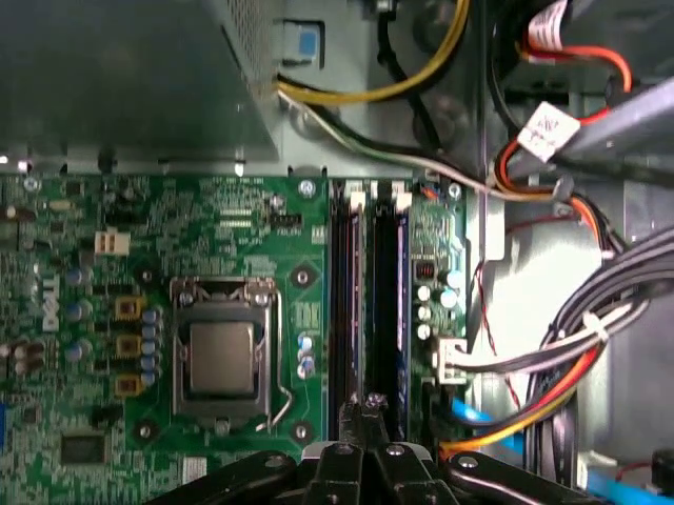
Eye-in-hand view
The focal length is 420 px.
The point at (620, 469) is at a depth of 0.21 meters.
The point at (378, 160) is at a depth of 0.21 meters.
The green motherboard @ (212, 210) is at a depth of 0.20 meters.
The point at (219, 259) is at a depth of 0.20 meters.
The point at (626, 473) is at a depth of 0.20 meters.
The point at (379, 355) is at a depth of 0.20 meters.
